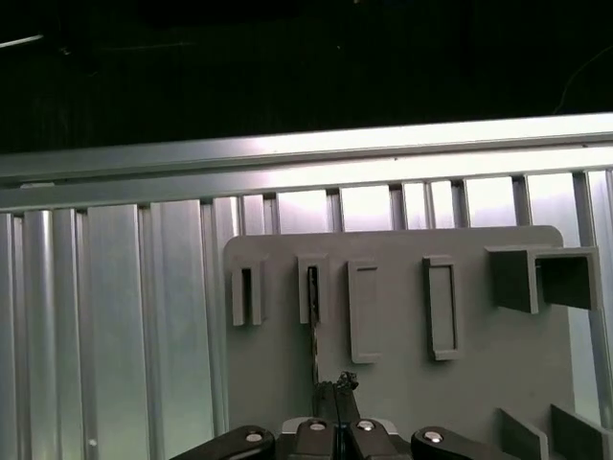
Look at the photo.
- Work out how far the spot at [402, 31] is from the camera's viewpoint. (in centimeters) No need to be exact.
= 105
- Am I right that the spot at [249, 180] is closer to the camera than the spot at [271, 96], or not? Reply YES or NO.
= YES.
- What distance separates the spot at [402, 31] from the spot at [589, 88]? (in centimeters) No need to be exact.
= 55
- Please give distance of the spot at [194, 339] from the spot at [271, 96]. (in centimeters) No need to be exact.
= 90
